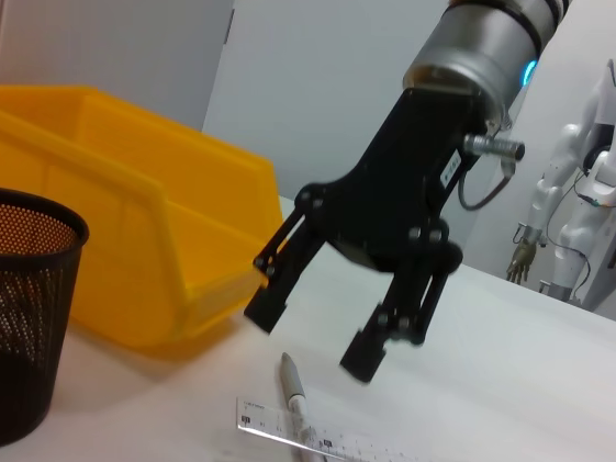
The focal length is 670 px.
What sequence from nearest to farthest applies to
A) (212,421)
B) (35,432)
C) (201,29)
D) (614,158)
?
(35,432), (212,421), (201,29), (614,158)

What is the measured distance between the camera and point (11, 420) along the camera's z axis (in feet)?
1.077

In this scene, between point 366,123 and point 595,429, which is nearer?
point 595,429

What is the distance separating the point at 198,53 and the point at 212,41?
3.5cm

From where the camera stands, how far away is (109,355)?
42.6 cm

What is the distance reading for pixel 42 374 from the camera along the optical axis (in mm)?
334

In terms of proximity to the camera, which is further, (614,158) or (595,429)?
(614,158)

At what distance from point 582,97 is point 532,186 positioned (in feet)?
1.194

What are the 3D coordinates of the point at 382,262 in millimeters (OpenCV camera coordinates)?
(39, 17, 348)

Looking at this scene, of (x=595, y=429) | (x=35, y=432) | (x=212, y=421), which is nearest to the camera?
(x=35, y=432)

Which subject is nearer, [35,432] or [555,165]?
[35,432]

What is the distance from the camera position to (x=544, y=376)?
0.583 metres

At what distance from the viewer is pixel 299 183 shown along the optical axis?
0.895m

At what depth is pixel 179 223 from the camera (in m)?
0.532

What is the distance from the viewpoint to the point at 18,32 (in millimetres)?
503

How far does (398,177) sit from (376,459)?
171mm

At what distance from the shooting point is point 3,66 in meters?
0.502

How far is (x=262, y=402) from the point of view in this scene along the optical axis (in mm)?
427

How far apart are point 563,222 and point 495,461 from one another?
2.009 m

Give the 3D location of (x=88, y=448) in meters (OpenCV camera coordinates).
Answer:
(-0.112, 0.111, 0.346)

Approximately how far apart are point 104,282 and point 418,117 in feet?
0.715

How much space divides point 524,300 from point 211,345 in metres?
0.414

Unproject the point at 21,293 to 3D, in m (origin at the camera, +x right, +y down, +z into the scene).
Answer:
(-0.129, 0.028, 0.303)
